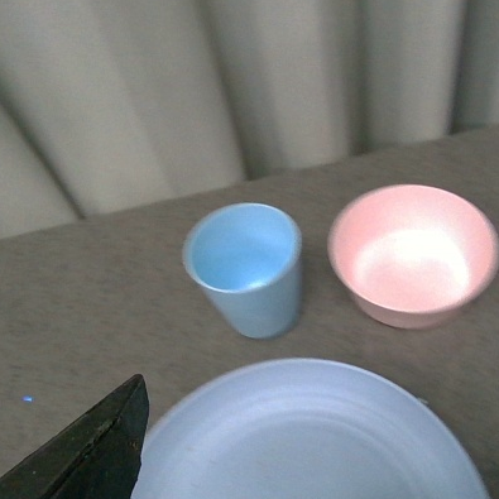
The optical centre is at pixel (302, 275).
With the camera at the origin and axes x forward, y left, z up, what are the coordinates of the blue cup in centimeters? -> (37.3, 4.3, 2.1)
